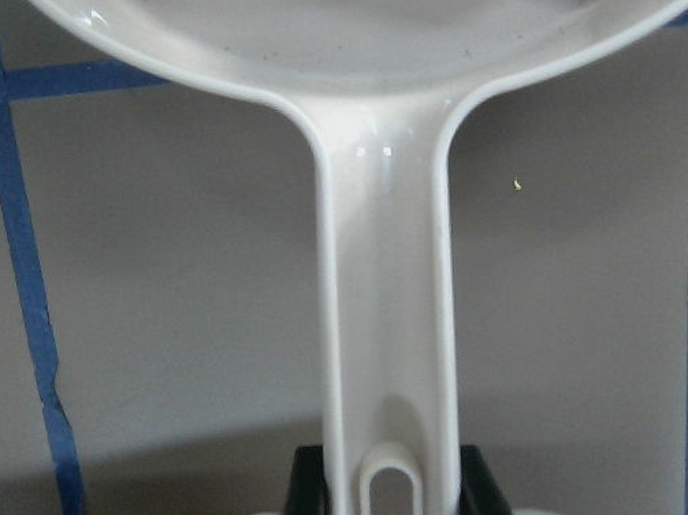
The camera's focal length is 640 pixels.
Could you check if the spot at 432,271 is closer to the camera than 9 centimetres? Reply YES or NO.

NO

Using depth, how far is the spot at 432,271 from the spot at 216,254?

It's about 9.9 centimetres.

Report the depth difference of the spot at 216,254 with respect to the spot at 164,37.

Approximately 3.5 centimetres.

Could you estimate how far the spot at 153,186 is from the camera?

It's about 22.0 centimetres away.

What is the distance between the camera and the spot at 19,3?

The camera is 20.9 centimetres from the spot at 19,3.

